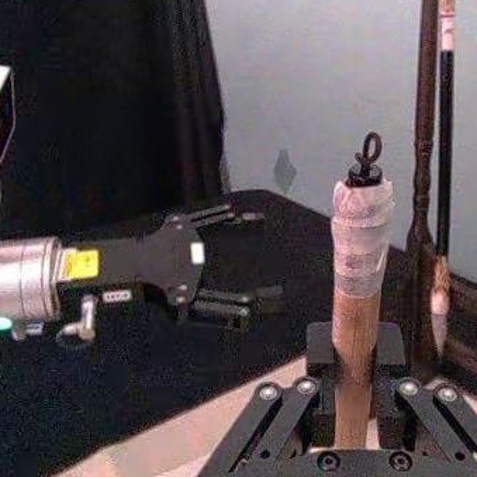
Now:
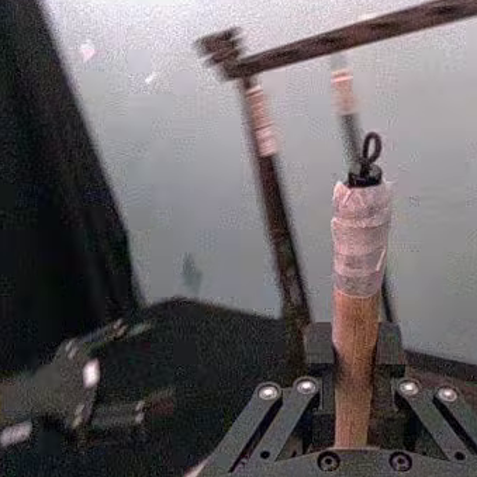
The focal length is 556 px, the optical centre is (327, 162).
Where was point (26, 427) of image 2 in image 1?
[127, 292]
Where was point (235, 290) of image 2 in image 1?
[328, 197]
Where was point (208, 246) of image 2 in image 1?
[309, 147]
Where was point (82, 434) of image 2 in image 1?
[184, 313]
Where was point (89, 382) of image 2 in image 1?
[195, 261]
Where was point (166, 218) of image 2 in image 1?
[269, 110]
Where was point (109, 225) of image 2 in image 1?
[208, 106]
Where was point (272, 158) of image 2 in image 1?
[447, 56]
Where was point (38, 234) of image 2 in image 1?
[140, 101]
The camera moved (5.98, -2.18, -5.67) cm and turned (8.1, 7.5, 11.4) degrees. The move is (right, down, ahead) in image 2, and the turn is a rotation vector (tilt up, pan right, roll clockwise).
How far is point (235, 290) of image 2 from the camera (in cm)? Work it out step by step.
Same point in image 1: (328, 197)
Lens distortion: small
Corrected for the turn = (328, 197) rotated by (-8.1, -7.5, -11.4) degrees = (270, 284)
Shift in x = 270 - 235 = 35 px
Pixels from centre = 270 - 327 = -57 px
Depth = (focal length × move right - pixels from centre × move ahead) / shift = (556 × 5.98 - (-57) × (-5.67)) / 35 = (3324.88 - 323.19) / 35 = 3001.69 / 35 = 85.8 cm
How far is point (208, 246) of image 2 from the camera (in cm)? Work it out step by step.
Same point in image 1: (309, 147)
Lens distortion: small
Corrected for the turn = (309, 147) rotated by (-8.1, -7.5, -11.4) degrees = (241, 237)
Shift in x = 241 - 208 = 33 px
Pixels from centre = 241 - 327 = -86 px
Depth = (focal length × move right - pixels from centre × move ahead) / shift = (556 × 5.98 - (-86) × (-5.67)) / 33 = (3324.88 - 487.62) / 33 = 2837.26 / 33 = 86.0 cm
